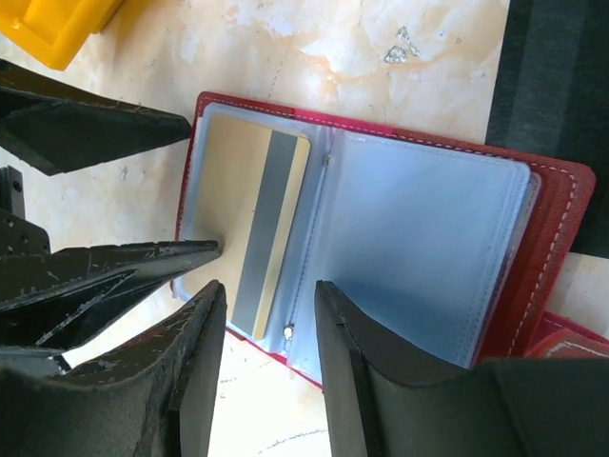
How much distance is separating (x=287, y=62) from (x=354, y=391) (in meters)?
0.133

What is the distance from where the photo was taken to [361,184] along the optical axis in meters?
0.143

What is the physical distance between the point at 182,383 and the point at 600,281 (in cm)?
11.0

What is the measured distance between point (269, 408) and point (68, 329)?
0.095 meters

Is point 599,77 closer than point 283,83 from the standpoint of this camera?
Yes

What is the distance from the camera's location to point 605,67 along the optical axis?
10.9 cm

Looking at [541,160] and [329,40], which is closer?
[541,160]

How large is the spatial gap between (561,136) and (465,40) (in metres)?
0.041

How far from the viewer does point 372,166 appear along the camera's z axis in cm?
14.1

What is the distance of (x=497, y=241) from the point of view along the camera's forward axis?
0.392ft

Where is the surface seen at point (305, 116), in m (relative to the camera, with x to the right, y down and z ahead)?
(0.000, -0.044, 0.162)

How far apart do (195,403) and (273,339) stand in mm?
81

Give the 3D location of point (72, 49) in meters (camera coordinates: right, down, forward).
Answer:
(-0.123, -0.095, 0.211)

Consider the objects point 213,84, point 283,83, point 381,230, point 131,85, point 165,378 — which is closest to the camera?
point 165,378

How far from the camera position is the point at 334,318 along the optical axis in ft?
0.346

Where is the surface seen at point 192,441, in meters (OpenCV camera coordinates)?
(-0.025, 0.047, 0.088)

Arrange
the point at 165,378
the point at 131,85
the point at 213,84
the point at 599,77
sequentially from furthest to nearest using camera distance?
the point at 131,85 > the point at 213,84 > the point at 599,77 > the point at 165,378

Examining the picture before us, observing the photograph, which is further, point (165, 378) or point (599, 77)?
point (599, 77)

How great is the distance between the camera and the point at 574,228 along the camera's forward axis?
0.113m

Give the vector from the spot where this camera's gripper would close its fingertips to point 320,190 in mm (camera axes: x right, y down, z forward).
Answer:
(18, -35, 5)

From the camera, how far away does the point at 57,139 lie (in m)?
0.175

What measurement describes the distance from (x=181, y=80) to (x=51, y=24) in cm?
7.3

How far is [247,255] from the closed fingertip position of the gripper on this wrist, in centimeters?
2.9

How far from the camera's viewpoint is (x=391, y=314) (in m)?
0.138

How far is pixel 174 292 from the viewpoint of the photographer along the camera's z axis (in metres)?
0.210

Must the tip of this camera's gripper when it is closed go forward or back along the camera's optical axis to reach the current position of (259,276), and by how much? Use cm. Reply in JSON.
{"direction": "forward", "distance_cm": 2.2}

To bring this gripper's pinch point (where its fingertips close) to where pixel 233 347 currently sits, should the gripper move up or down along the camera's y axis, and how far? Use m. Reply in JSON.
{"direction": "down", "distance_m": 0.036}
